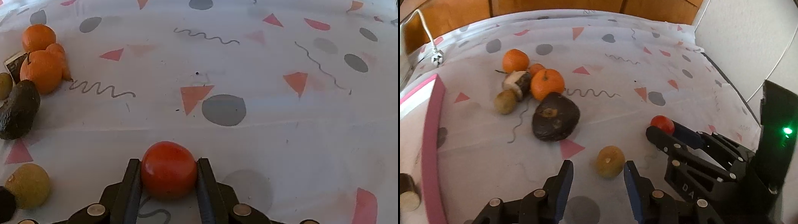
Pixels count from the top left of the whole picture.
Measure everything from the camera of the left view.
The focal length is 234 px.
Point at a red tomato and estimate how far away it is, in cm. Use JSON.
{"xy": [168, 174], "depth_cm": 10.4}
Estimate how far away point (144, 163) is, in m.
0.110
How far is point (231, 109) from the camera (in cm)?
15.3
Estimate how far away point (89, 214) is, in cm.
7.2
